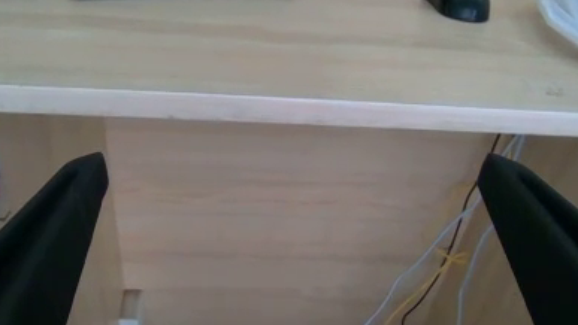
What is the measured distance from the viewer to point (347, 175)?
97.2 cm

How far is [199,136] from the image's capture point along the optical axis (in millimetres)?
877

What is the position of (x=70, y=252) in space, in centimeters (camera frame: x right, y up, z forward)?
(-4.8, -2.0, 10.3)

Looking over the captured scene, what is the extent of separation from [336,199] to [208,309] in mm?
445

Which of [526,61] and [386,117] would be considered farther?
[526,61]

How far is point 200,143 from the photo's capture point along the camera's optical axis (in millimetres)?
886

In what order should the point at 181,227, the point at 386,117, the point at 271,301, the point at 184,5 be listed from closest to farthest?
the point at 386,117, the point at 184,5, the point at 181,227, the point at 271,301

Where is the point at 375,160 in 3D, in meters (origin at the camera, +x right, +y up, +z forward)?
(0.166, 0.002, 0.958)

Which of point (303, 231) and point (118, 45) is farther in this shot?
point (303, 231)

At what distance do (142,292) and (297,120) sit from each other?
92.8 centimetres

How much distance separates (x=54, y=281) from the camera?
93mm

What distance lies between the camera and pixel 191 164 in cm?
90.9

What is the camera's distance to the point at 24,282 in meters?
0.082

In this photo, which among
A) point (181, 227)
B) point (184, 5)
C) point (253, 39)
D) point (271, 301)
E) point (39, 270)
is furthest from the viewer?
point (271, 301)

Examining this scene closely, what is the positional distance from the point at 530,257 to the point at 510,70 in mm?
333

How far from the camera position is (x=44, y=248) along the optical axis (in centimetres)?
9.0

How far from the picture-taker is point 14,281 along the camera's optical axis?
0.082 metres

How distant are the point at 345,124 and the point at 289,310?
3.147ft

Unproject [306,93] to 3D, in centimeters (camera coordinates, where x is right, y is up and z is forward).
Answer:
(1.1, 4.5, 32.4)

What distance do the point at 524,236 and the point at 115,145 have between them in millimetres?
834

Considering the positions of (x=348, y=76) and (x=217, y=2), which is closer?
(x=348, y=76)

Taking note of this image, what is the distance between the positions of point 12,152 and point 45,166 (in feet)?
0.262

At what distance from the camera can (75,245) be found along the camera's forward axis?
106mm
